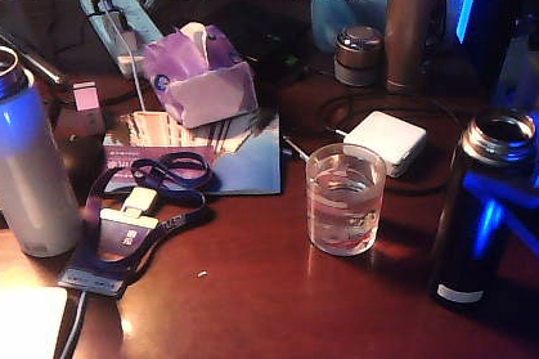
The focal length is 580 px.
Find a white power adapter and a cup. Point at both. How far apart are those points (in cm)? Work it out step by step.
White power adapter: at (389, 135), depth ~ 71.6 cm
Cup: at (346, 171), depth ~ 58.6 cm
Difference across the image ~ 7.8 cm
Depth difference = 71.6 - 58.6 = 13.0 cm
Straight-line distance = sqrt(difference across the image**2 + depth difference**2) = sqrt(7.8**2 + 13.0**2) = 15.2 cm
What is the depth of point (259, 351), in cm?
52.6
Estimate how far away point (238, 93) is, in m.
0.721
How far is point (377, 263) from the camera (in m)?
0.608
